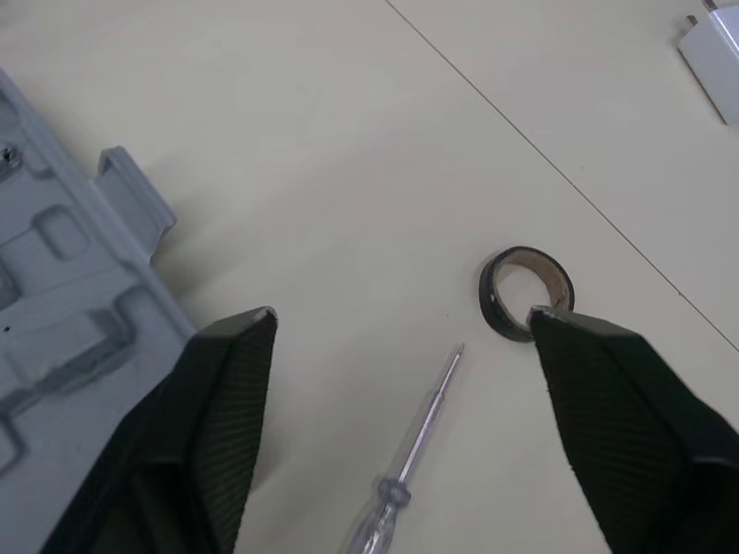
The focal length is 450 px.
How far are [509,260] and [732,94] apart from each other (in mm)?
209

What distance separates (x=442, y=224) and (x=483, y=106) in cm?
8.8

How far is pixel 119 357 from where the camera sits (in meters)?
0.168

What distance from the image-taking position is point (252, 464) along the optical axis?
0.082 meters

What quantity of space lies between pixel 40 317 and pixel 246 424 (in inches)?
5.33

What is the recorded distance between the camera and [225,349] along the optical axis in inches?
2.85

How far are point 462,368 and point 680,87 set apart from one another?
0.264 m

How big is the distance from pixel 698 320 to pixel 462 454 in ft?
0.514

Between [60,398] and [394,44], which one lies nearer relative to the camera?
[60,398]

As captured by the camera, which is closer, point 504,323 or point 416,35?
point 504,323

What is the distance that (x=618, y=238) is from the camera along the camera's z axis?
0.808ft

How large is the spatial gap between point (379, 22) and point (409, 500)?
26.3 cm

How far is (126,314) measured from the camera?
17.3 cm

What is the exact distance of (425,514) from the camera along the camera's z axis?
0.568ft

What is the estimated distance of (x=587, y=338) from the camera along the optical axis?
7.7cm

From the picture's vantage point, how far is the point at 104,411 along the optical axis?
0.163 metres

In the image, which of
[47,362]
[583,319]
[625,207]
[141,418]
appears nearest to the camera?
[141,418]

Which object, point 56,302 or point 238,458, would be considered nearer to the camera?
point 238,458

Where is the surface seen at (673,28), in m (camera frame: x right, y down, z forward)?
(0.226, -0.189, 0.325)

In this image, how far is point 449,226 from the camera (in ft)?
0.749

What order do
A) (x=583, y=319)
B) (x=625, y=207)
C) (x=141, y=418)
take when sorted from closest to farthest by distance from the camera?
(x=141, y=418)
(x=583, y=319)
(x=625, y=207)

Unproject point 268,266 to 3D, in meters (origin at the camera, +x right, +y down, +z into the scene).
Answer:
(-0.045, -0.008, 0.200)

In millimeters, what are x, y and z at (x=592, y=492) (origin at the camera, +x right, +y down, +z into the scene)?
(38, 36, 76)
